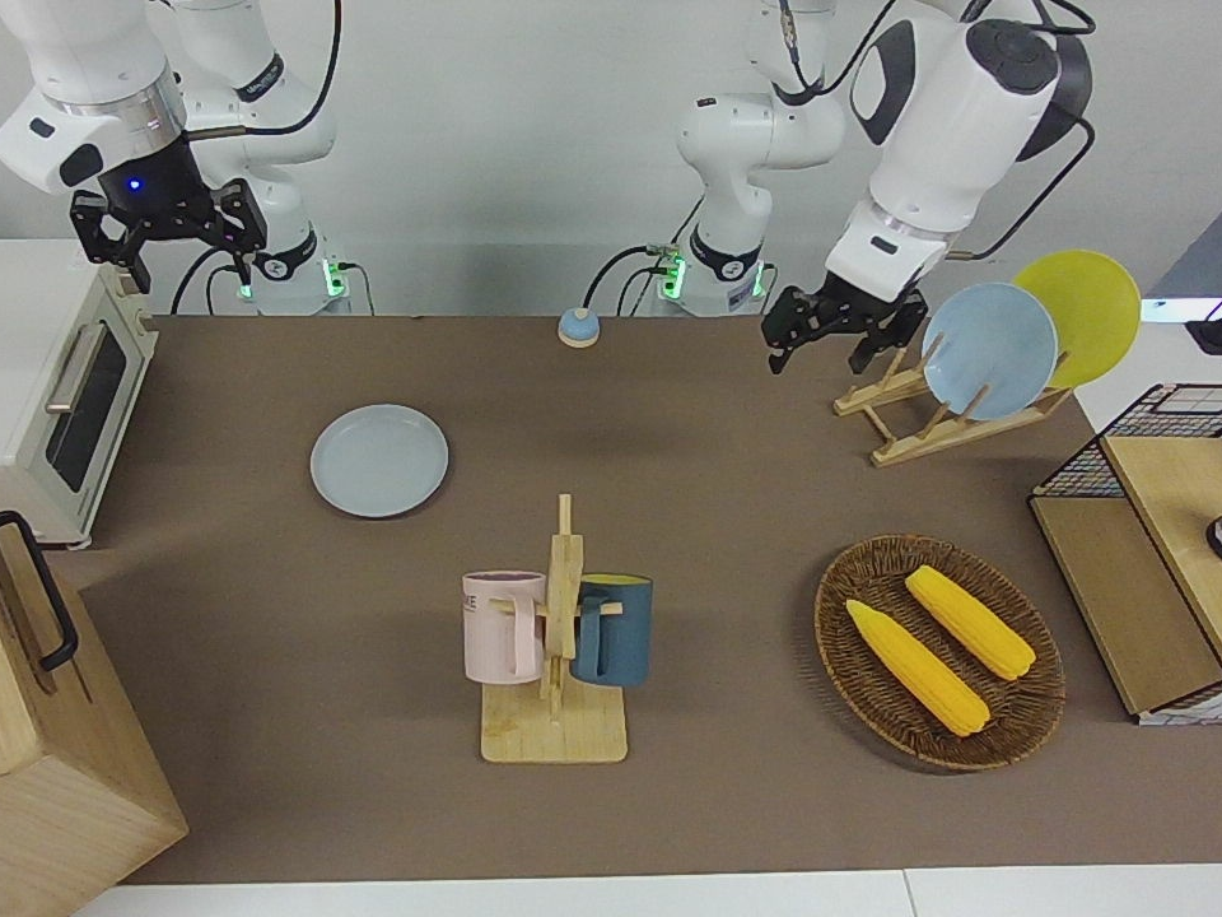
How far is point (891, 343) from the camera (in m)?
0.799
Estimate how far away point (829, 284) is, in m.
0.728
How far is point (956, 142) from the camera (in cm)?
57.6
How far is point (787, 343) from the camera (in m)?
0.777
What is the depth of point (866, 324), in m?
0.752
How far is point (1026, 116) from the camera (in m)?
0.557
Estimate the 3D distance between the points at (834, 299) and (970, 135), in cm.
19.0
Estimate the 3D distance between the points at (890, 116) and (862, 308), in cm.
16.3
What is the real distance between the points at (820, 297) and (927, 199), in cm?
14.4
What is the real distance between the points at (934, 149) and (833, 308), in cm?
18.0
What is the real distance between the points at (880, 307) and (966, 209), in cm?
11.0
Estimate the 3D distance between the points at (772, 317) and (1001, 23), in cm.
29.0
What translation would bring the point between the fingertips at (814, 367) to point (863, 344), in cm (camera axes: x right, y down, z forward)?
4.5, -2.2, -1.8
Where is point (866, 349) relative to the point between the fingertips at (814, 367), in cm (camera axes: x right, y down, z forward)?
4.6, -1.6, -2.1
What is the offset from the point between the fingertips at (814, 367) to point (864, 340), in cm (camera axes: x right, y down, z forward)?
4.6, -2.6, -1.8
